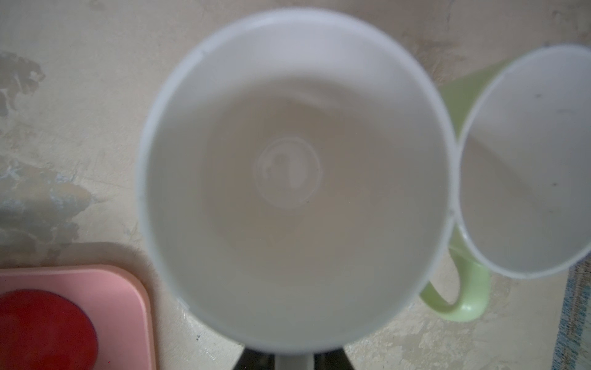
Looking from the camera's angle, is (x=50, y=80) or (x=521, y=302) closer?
(x=50, y=80)

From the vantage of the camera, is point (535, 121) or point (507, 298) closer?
point (535, 121)

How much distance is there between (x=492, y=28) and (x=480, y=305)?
0.210m

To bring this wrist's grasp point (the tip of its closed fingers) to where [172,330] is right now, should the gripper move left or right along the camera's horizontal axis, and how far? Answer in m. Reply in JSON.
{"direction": "left", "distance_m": 0.100}

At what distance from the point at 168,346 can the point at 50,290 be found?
9.7cm

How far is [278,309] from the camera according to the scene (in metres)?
0.069

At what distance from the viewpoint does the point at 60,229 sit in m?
0.156

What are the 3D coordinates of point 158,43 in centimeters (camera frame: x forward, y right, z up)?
(14.8, -9.5, 9.2)

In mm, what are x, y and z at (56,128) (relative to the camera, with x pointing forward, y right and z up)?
(147, -167, 36)

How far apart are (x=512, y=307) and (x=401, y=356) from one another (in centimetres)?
12.9

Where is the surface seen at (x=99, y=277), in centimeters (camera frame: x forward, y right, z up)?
(16.1, -14.9, -6.9)

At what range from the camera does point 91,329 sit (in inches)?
6.48

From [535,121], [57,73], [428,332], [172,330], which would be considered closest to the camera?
[535,121]

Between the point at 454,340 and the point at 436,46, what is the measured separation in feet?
0.875

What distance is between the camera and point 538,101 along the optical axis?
3.61 inches

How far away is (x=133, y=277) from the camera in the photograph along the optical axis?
16.0 cm

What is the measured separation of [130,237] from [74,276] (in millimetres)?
48

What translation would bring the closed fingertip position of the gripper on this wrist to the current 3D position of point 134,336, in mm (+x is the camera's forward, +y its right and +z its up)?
(76, -128, -68)

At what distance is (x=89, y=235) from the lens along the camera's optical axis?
0.159 metres

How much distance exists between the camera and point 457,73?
0.177 meters

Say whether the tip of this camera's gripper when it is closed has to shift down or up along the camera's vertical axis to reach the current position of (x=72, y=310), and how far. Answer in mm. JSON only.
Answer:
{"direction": "down", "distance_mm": 41}

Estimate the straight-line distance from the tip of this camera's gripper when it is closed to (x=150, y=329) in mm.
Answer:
146

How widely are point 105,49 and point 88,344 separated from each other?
0.206 meters

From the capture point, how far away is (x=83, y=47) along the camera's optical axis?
5.63 inches

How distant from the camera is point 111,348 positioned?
170 millimetres

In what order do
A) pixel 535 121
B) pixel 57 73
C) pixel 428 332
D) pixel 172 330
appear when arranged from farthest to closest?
pixel 428 332 → pixel 172 330 → pixel 57 73 → pixel 535 121
